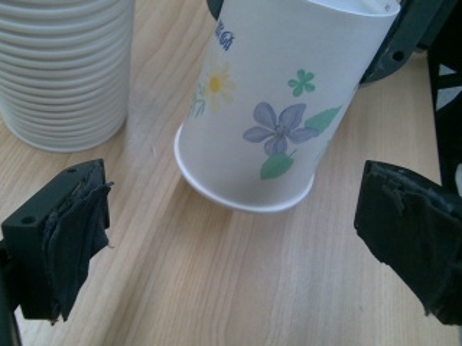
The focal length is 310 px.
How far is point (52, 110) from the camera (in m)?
0.145
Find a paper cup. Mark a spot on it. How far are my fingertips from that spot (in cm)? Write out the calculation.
Where the fingertips would meet: pixel (229, 191), depth ~ 11.2 cm
Paper cup: pixel (293, 46), depth ~ 9.4 cm
Forward = object depth - fingertip depth = 9.4 - 11.2 = -1.8 cm
Right of the fingertips ~ 1.8 cm
Down from the fingertips ~ -4.5 cm
Straight-line distance = sqrt(forward**2 + right**2 + down**2) = sqrt((-1.8)**2 + 1.8**2 + (-4.5)**2) = 5.2 cm
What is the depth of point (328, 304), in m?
0.171
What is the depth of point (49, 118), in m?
0.151
